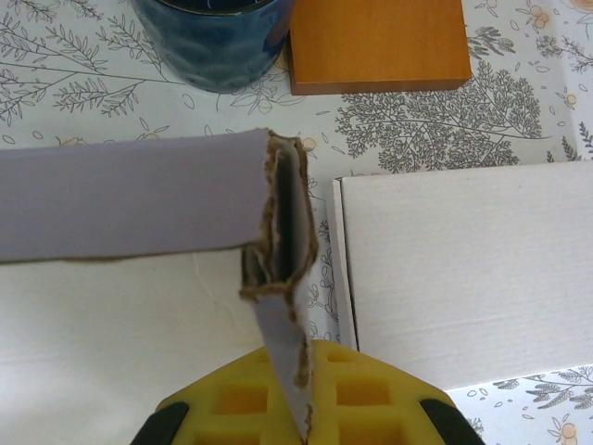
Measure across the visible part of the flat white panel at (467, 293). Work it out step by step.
Physical span ≈ 12.7 cm
Edge pixels: (459, 170), (473, 384)
Span in the image = √((473 − 459)² + (384 − 170)²) = 214 px
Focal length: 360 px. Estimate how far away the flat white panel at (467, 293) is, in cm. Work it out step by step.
Distance = focal length × physical span ÷ span in the image = 360 × 12.7 ÷ 214 = 21.4 cm
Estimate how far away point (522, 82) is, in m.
0.27
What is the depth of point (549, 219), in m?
0.23
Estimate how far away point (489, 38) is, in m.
0.26
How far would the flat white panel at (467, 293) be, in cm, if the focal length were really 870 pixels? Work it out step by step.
Distance = focal length × physical span ÷ span in the image = 870 × 12.7 ÷ 214 = 51.6 cm
